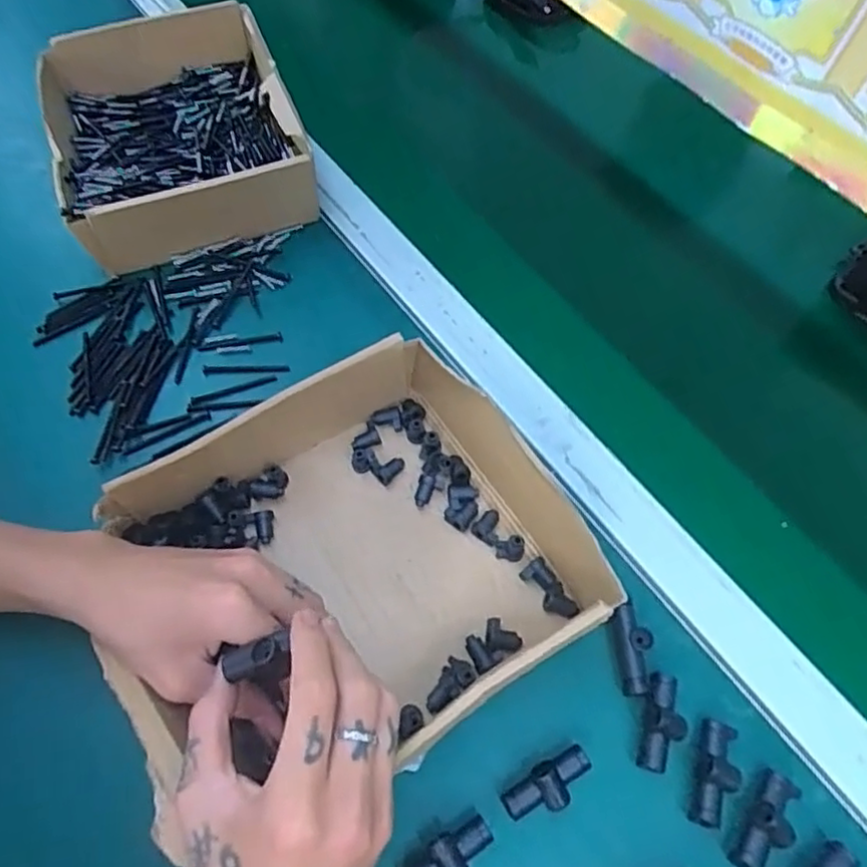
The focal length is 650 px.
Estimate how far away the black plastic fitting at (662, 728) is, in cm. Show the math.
Opposite edges: (672, 677), (657, 773)
Physical span ~ 5.4 cm
Span in the image = sqrt((672 - 657)**2 + (773 - 677)**2) = 97 px
Depth = focal length * physical span / span in the image = 650 * 5.4 / 97 = 36.2 cm
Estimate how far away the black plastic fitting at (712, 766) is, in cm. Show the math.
Opposite edges: (724, 723), (709, 828)
Physical span ~ 5.7 cm
Span in the image = sqrt((724 - 709)**2 + (828 - 723)**2) = 106 px
Depth = focal length * physical span / span in the image = 650 * 5.7 / 106 = 35.0 cm
